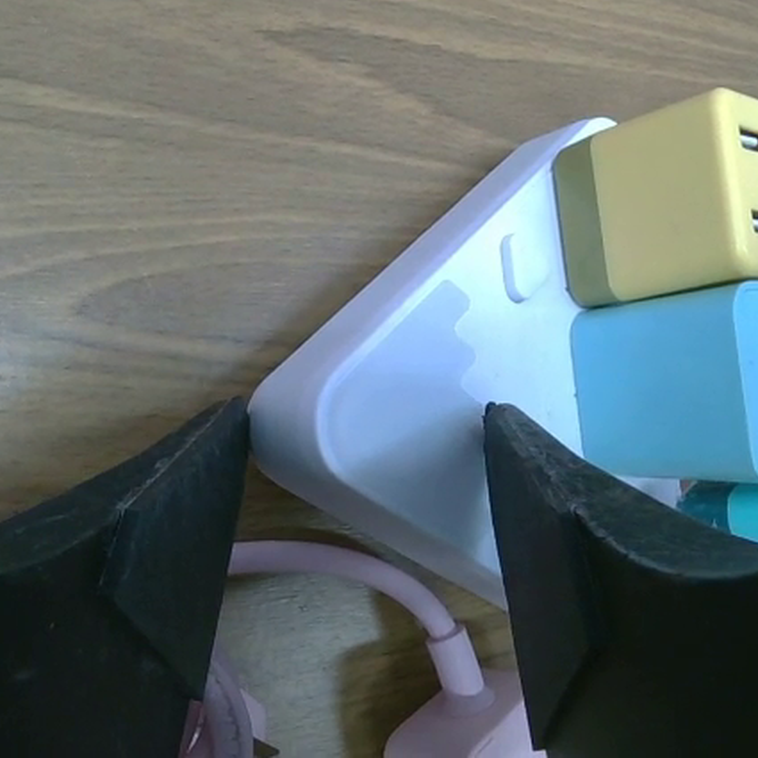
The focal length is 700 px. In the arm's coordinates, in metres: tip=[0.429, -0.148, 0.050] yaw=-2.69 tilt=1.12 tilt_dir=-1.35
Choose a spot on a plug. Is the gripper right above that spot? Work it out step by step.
Plug: pixel (486, 723)
Spot straight below the gripper: (366, 415)
Offset right in the picture ≈ 0.034 m
Offset up in the picture ≈ -0.069 m
Picture right, in the arm's axes = (cos(yaw), sin(yaw)) = (cos(-2.69), sin(-2.69)) = (-0.900, -0.436)
Picture up, in the arm's axes = (-sin(yaw), cos(yaw)) = (0.436, -0.900)
Move = offset right * picture right + offset up * picture up = 0.034 * (-0.900, -0.436) + (-0.069) * (0.436, -0.900) = (-0.061, 0.047) m
Goal = tip + move = (0.429, -0.148) + (-0.061, 0.047) = (0.368, -0.101) m
Length of the move = sqrt((-0.061)^2 + 0.047^2) = 0.077 m
Lined up (within 0.02 m)? 0.077 >= 0.02, so no
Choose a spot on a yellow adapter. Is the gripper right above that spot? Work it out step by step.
Yellow adapter: pixel (671, 197)
Spot straight below the gripper: (366, 415)
Offset right in the picture ≈ 0.057 m
Offset up in the picture ≈ 0.046 m
Picture right, in the arm's axes = (cos(yaw), sin(yaw)) = (cos(-2.69), sin(-2.69)) = (-0.900, -0.436)
Picture up, in the arm's axes = (-sin(yaw), cos(yaw)) = (0.436, -0.900)
Move = offset right * picture right + offset up * picture up = 0.057 * (-0.900, -0.436) + 0.046 * (0.436, -0.900) = (-0.031, -0.066) m
Goal = tip + move = (0.429, -0.148) + (-0.031, -0.066) = (0.398, -0.214) m
Length of the move = sqrt((-0.031)^2 + (-0.066)^2) = 0.073 m
Lined up (within 0.02 m)? 0.073 >= 0.02, so no
